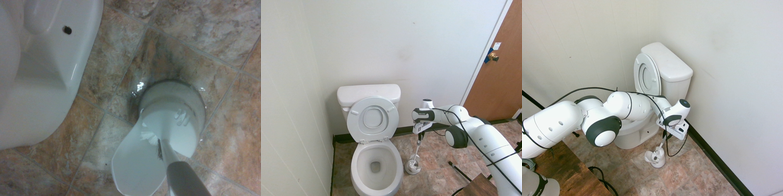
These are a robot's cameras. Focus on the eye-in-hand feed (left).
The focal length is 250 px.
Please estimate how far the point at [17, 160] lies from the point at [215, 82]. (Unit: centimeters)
48.8 cm

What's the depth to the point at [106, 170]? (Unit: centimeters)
56.5 cm

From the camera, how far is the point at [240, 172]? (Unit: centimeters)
51.2 cm

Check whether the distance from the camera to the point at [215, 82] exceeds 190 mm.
yes

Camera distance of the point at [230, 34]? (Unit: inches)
18.2 in

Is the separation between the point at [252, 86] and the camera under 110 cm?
yes

